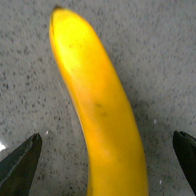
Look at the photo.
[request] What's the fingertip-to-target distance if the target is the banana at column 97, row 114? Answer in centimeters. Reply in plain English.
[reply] From the end effector fingertips to the banana at column 97, row 114 it is 2.1 cm.
